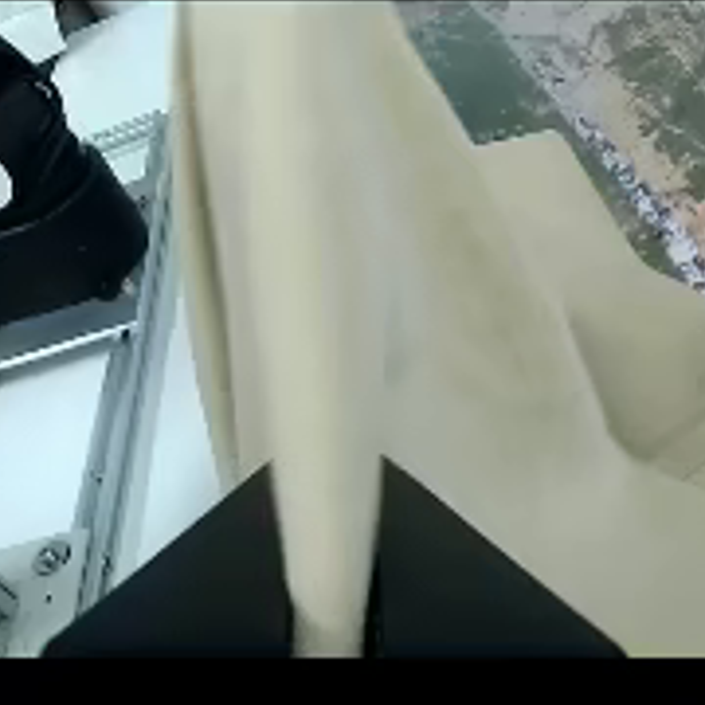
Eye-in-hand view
> Would you say the spot at (x=5, y=550) lies more than 9 in from where the camera is? Yes or no?
Yes.
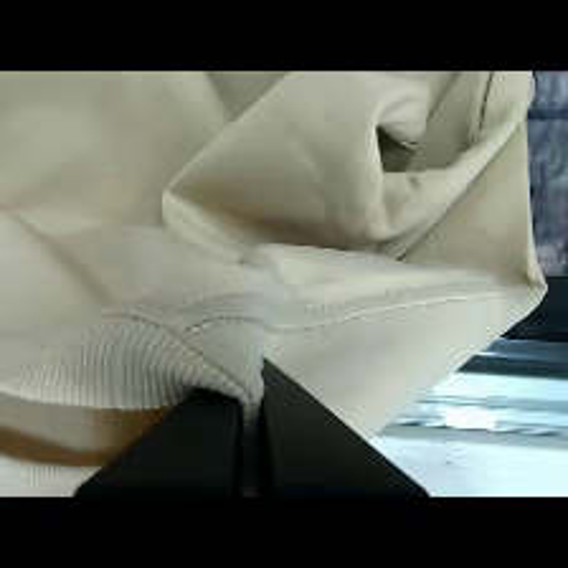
> Would you say the spot at (x=488, y=424) lies more than 7 in from where the camera is? Yes or no?
Yes.
